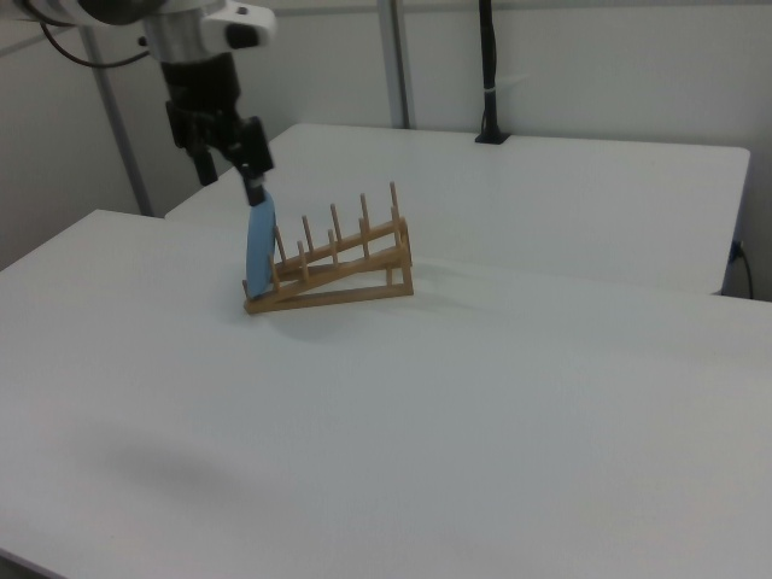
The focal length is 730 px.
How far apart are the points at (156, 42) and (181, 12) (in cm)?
4.5
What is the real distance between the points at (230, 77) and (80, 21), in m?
0.163
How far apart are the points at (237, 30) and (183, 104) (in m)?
0.098
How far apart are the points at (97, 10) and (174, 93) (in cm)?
14.5
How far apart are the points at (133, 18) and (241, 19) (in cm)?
11.1
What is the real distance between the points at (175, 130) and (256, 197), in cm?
13.6
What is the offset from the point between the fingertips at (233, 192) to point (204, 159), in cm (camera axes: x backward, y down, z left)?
-0.8, -4.0, 3.6
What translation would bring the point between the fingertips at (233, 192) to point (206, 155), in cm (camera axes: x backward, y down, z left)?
-0.9, -4.6, 3.3
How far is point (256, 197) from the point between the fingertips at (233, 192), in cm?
5.8
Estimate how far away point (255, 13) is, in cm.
74.1
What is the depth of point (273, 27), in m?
0.748
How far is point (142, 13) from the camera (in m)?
0.657
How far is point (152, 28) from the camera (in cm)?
71.6
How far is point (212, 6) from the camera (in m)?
0.717
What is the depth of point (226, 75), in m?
0.762
